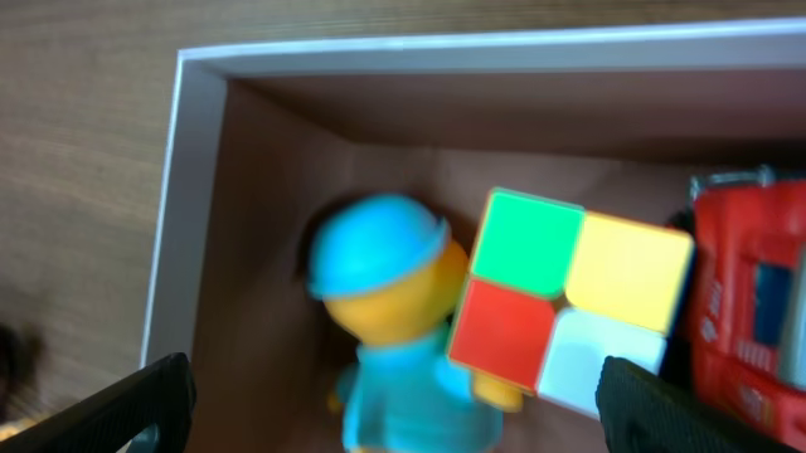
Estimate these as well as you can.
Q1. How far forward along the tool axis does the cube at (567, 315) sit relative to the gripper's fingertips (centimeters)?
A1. 1.4 cm

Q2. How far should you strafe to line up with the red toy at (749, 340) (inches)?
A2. right 3.0 in

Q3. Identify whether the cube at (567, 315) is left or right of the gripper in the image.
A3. right

